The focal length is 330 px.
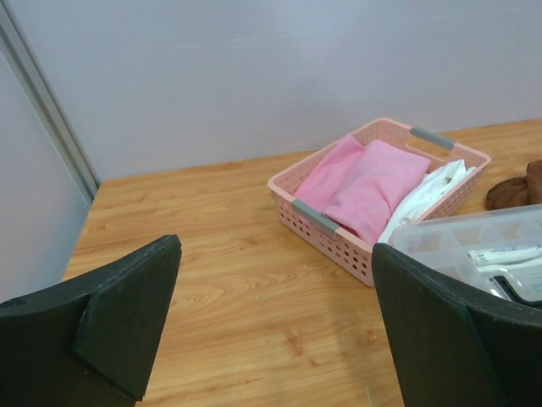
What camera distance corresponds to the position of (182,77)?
0.585 m

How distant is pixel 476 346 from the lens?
2.79 inches

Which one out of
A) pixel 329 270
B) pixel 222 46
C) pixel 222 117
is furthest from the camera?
pixel 222 117

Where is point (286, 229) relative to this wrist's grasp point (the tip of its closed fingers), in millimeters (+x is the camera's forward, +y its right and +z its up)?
(391, 18, -19)

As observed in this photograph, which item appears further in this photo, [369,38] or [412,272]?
[369,38]

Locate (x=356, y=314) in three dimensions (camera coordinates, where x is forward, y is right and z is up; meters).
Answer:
(0.416, 0.101, -0.136)

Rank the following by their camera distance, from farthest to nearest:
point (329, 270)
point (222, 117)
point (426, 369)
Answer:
1. point (222, 117)
2. point (329, 270)
3. point (426, 369)

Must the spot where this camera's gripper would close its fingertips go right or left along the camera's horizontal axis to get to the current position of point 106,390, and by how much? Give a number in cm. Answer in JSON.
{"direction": "left", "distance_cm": 4.5}

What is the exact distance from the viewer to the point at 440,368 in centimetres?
8.6

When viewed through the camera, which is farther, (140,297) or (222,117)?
(222,117)

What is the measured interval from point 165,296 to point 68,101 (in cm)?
59.6

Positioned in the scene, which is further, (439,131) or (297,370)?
(439,131)

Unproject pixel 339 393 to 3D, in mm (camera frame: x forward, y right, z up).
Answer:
(347, 67, -197)

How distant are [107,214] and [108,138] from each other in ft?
0.490

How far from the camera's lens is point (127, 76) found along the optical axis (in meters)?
0.569

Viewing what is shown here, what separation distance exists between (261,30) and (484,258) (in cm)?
48.1

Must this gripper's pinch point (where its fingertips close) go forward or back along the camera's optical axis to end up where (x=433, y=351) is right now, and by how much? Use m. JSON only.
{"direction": "back", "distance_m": 0.059}

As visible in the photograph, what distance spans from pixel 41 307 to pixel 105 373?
3.0 centimetres

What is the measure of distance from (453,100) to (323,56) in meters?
0.311

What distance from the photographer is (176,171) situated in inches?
27.17

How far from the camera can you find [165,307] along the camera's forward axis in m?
0.132

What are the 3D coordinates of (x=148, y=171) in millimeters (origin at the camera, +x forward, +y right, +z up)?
(694, -268, 73)

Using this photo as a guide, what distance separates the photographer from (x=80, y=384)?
7.7cm

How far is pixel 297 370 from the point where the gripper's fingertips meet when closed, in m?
0.275

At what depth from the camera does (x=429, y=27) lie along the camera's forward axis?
0.596 metres

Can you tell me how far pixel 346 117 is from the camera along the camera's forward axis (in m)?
0.686

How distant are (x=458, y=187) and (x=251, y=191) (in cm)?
34.3
